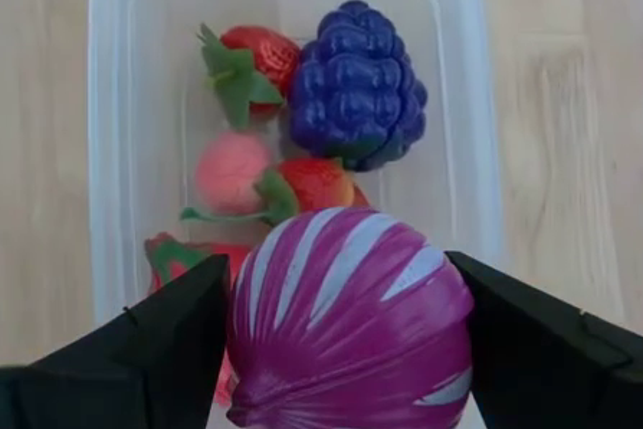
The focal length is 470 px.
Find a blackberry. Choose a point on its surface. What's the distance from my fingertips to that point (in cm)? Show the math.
Where the fingertips would meet: at (335, 273), depth ≈ 10.9 cm
Blackberry: at (356, 84), depth ≈ 15.1 cm
Ahead = object depth - fingertip depth = 15.1 - 10.9 = 4.2 cm
Right of the fingertips ≈ 1.1 cm
Down from the fingertips ≈ -5.4 cm
Total distance = √(ahead² + right² + down²) = √(4.2² + 1.1² + (-5.4)²) = 6.9 cm
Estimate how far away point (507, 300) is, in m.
0.078
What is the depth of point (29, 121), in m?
0.181
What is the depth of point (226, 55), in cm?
16.1
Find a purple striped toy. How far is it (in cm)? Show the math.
Position in the image: (348, 318)
Opposite edges: (226, 328), (466, 328)
Size in the image = 466 - 226 = 240 px
Real size ≈ 4.4 cm
Depth = focal length × real size / size in the image = 470 × 4.4 / 240 = 8.6 cm
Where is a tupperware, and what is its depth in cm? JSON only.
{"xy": [110, 102], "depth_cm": 18.5}
